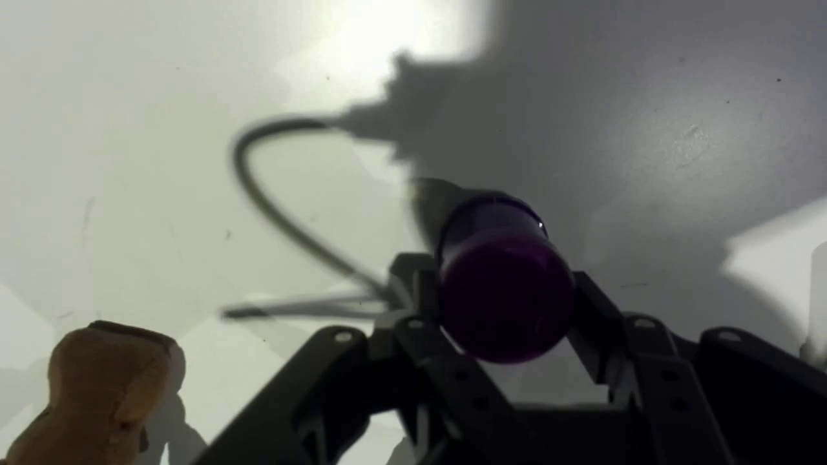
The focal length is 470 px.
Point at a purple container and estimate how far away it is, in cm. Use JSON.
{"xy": [506, 279], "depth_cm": 14.6}
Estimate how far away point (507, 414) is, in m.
0.085
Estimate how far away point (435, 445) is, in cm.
9.1
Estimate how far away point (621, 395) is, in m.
0.111
